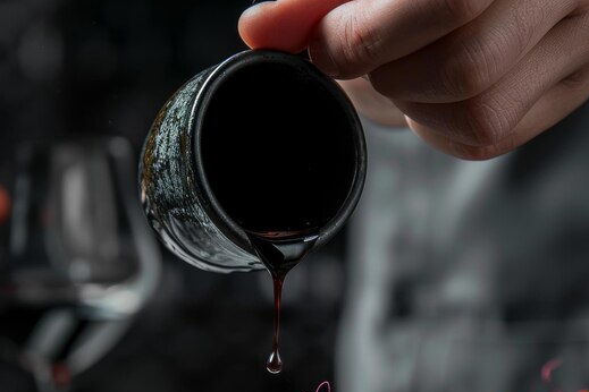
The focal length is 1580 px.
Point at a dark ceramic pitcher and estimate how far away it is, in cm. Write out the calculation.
Location: (251, 161)
Edge pixels: (151, 224), (348, 100)
Apparent size = √((348 − 151)² + (224 − 100)²) = 233 px
Actual size ≈ 7.2 cm
Depth = focal length × actual size / apparent size = 1580 × 7.2 / 233 = 48.8 cm
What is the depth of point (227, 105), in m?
0.486
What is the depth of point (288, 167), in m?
0.495
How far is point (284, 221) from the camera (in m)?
0.491
